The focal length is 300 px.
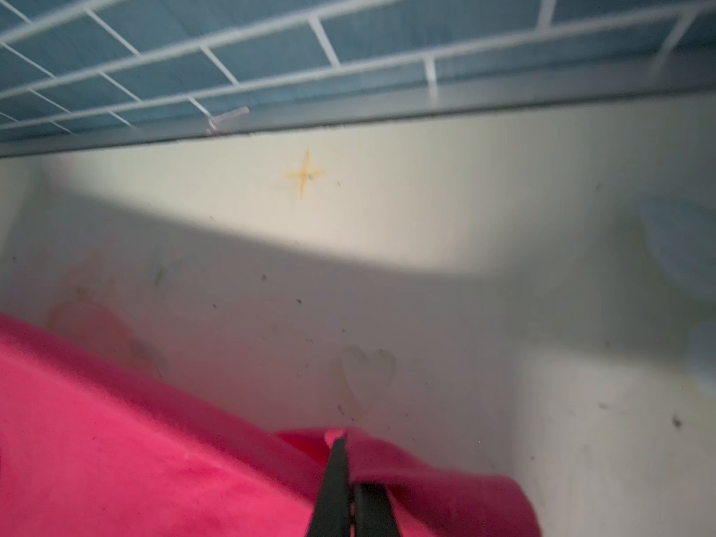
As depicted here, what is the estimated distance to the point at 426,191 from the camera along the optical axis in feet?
0.629

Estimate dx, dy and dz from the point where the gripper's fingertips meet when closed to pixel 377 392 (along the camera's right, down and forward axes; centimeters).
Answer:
(1.5, 1.4, 8.2)

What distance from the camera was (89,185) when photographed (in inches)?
12.41

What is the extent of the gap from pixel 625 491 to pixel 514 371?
60mm

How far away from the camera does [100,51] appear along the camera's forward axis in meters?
0.244

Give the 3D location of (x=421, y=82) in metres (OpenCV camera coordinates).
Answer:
(0.046, -0.127, 0.226)

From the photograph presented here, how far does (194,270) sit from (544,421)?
0.252 m

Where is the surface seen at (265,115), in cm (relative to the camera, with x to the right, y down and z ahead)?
(-8.3, -12.7, 26.9)

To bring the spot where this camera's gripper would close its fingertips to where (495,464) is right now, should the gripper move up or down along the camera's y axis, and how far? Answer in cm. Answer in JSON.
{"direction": "down", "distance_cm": 3.8}

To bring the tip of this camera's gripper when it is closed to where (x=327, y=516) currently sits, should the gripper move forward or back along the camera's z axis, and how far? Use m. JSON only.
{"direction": "back", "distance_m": 0.030}

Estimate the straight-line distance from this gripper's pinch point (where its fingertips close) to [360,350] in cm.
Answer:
9.1

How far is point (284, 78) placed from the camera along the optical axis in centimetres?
24.4

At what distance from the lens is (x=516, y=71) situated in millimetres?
207

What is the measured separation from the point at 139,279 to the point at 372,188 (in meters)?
0.220

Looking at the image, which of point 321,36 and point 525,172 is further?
point 321,36

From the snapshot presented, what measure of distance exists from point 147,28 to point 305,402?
0.270 meters

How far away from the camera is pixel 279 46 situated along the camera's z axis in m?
0.215

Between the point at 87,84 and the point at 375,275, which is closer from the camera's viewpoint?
the point at 375,275

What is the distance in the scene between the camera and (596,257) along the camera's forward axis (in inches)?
6.13

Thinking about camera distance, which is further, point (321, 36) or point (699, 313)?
point (321, 36)

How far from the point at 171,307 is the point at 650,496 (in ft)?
1.008

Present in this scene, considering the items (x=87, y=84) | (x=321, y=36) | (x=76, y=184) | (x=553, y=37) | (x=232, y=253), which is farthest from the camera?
(x=76, y=184)

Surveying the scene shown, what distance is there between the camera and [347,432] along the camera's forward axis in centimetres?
16.8

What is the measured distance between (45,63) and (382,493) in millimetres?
415

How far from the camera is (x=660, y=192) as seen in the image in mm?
153

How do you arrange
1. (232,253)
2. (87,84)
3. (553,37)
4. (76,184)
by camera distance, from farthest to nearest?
1. (76,184)
2. (87,84)
3. (232,253)
4. (553,37)

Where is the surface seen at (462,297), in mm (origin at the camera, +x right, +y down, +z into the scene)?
(59, 16, 171)
